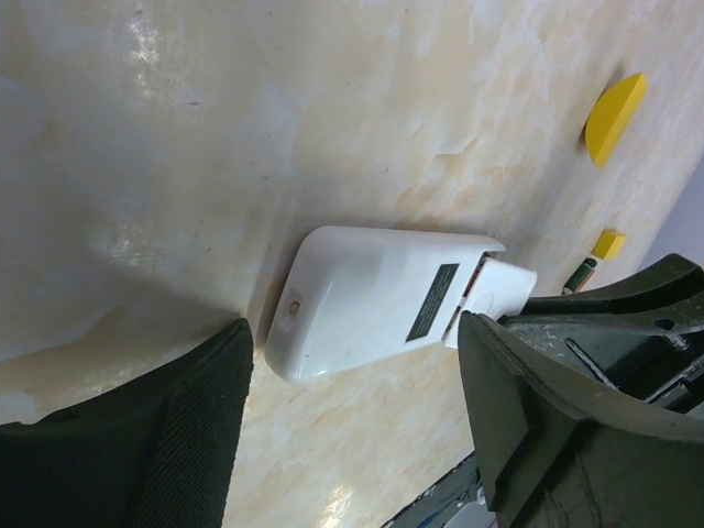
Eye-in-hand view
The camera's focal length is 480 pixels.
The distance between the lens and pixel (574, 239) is 379 mm.
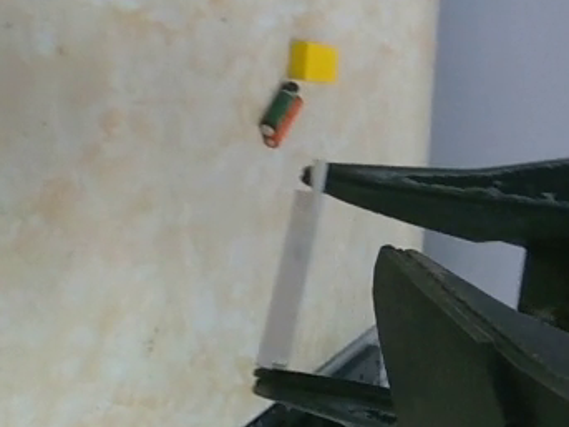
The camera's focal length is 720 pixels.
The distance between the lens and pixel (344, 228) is 601 mm.
